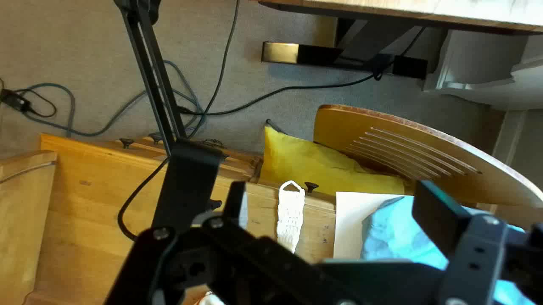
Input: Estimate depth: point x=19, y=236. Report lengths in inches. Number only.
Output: 20.5
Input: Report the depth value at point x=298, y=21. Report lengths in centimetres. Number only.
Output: 125.8
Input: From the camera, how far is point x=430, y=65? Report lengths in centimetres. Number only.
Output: 126.4
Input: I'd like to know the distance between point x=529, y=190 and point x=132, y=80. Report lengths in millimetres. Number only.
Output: 1331
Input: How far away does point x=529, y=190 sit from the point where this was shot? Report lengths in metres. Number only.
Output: 0.501
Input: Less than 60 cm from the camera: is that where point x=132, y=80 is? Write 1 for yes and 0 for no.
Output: 0
